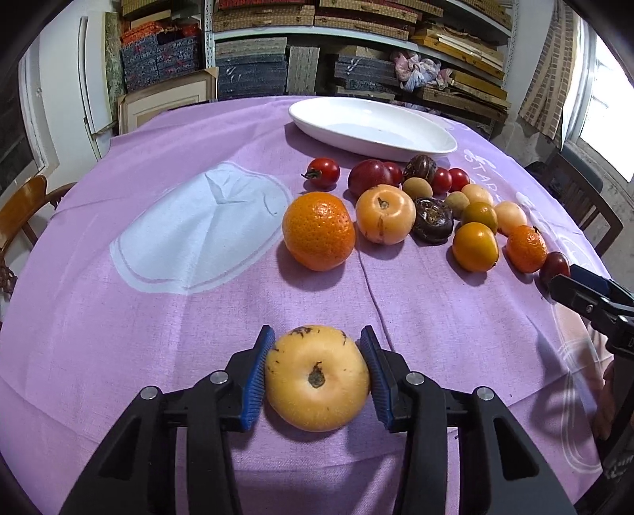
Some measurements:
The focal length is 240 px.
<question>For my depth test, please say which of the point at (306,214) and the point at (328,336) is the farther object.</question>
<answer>the point at (306,214)</answer>
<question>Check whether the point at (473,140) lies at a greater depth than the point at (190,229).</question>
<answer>yes</answer>
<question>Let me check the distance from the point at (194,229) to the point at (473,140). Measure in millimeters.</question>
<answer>approx. 625 mm</answer>
